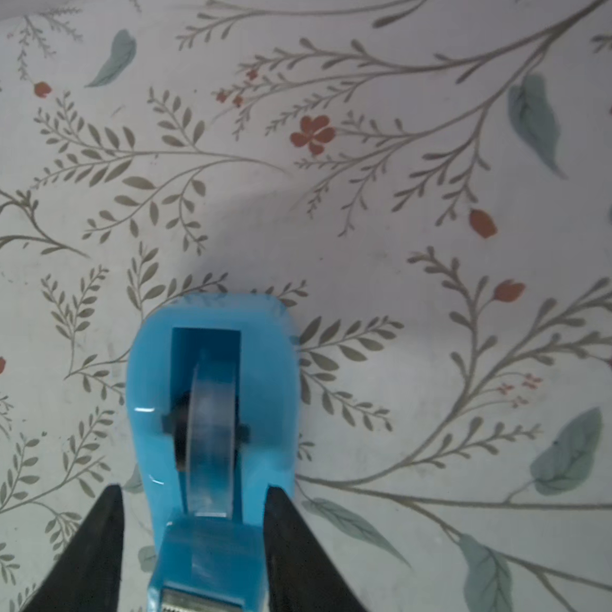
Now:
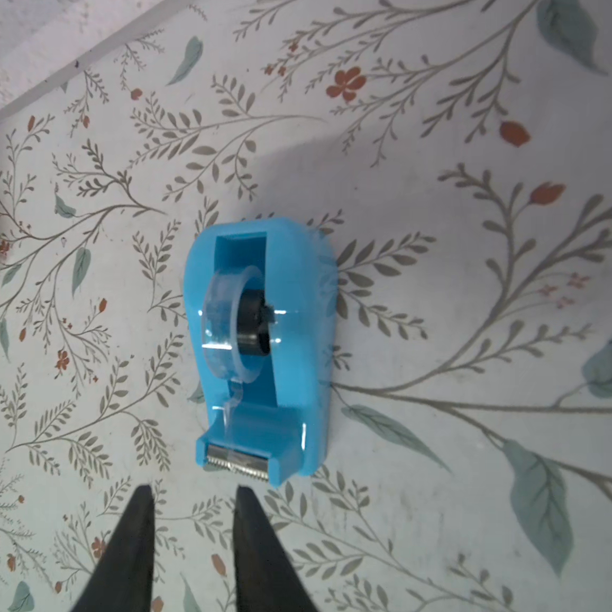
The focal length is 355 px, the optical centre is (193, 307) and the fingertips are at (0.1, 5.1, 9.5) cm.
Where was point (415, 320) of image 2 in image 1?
[380, 410]
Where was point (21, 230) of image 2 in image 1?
out of view
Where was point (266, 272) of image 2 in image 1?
[241, 382]
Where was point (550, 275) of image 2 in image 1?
[507, 374]
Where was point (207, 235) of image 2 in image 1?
[159, 320]
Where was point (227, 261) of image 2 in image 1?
[184, 351]
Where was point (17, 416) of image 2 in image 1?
out of view
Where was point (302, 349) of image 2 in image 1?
[275, 462]
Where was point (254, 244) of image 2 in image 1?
[219, 334]
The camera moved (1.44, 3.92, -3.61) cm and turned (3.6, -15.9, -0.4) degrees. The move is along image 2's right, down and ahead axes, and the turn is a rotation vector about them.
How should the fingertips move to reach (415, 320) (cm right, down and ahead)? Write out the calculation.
Same point in image 1: (380, 410)
Lens distortion: small
Without the rotation = (380, 410) rotated by (-3.6, 15.9, 0.4) degrees = (538, 463)
Parallax in y = 463 − 320 = 143 px
Pixels from centre = 463 − 307 = 156 px
Depth = (focal length × move down − pixels from centre × move ahead) ÷ parallax = (355 × 3.92 − 156 × (-3.61)) ÷ 143 = (1391.6 − (-563.16)) ÷ 143 = 1954.76 ÷ 143 = 13.7 cm
Right of the camera = (x − centre x) × depth ÷ focal length = (415 − 193) × 13.7 ÷ 355 = 8.6 cm
Down from the camera = (y − centre y) × depth ÷ focal length = (320 − 307) × 13.7 ÷ 355 = 0.5 cm
From the fingertips = (right, down, depth) − fingertips = (8.6, 0.5, 13.7) − (0.1, 5.1, 9.5) = (8.5, -4.6, 4.2) cm
Is that point where the fingertips would close? no
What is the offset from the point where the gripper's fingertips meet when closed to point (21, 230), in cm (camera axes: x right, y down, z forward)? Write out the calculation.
Same point in image 1: out of view, so can't triangulate
Depth by eye ≈ 27.5 cm
Right of the camera ≈ -13.3 cm
Down from the camera ≈ -5.5 cm
From the fingertips = (right, down, depth) − fingertips = (-13.3, -5.5, 27.5) − (0.1, 5.1, 9.5) = (-13.4, -10.6, 18.0) cm
Is that point where the fingertips would close? no
